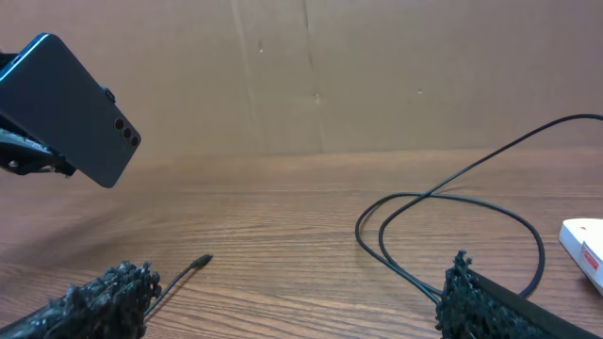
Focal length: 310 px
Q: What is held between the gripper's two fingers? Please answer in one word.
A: Nothing
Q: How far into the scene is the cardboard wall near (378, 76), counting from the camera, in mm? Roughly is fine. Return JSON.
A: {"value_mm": 564}
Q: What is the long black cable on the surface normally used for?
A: A cable of this kind is normally used to carry electrical power or data between devices.
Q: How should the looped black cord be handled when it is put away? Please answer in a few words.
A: Coil it loosely, avoiding sharp bends.
